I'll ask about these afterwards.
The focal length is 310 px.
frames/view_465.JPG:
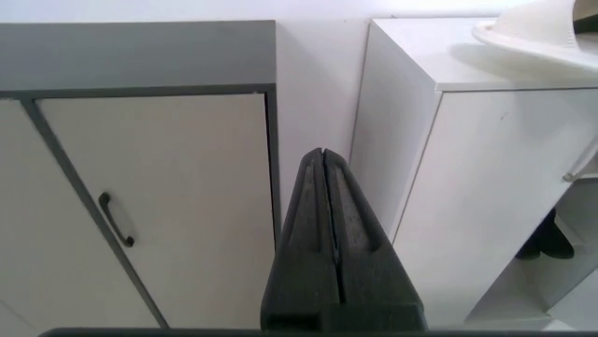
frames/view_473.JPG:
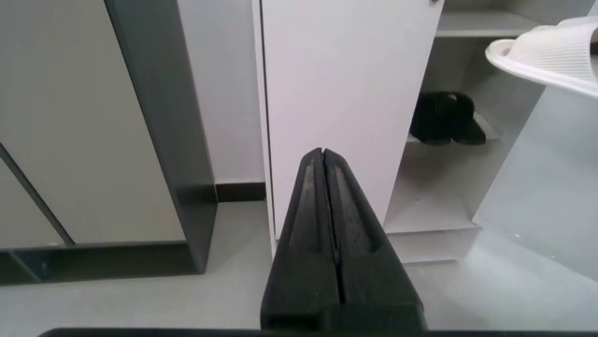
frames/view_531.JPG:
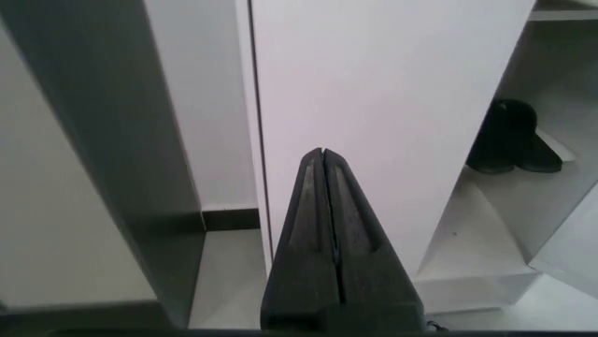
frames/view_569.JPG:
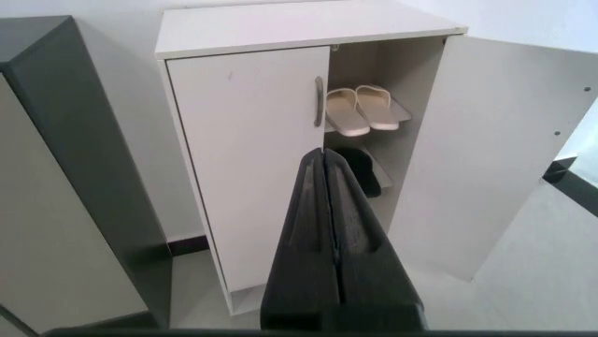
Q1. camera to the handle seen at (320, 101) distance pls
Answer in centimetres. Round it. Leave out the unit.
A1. 48

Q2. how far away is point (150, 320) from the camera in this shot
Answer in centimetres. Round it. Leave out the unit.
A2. 74

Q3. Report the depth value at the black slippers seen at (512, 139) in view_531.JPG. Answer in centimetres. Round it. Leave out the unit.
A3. 44

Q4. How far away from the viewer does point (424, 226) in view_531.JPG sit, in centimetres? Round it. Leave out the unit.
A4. 41

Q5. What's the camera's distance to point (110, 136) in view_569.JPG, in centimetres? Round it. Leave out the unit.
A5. 63

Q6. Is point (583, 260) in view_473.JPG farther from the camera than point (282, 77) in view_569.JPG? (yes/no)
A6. yes

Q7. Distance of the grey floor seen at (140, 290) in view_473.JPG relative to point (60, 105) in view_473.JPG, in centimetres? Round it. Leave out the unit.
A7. 44

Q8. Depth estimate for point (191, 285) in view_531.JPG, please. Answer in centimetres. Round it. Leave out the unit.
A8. 60

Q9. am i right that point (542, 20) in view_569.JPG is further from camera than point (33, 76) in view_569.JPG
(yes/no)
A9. yes

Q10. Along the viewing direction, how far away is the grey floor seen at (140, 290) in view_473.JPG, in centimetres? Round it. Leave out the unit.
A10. 68

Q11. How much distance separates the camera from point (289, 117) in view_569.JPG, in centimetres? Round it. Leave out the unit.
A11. 49

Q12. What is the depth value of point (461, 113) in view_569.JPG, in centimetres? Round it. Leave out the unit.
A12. 55

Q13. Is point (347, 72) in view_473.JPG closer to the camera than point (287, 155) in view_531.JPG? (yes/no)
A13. no

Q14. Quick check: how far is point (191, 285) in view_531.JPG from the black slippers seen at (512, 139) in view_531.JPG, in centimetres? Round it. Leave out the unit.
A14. 60

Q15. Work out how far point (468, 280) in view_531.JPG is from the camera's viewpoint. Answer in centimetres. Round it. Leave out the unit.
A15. 54

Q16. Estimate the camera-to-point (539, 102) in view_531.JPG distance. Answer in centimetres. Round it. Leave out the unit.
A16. 50

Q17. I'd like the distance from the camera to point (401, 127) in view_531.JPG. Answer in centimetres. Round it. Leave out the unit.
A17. 30

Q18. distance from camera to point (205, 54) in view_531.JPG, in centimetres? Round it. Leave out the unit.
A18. 49

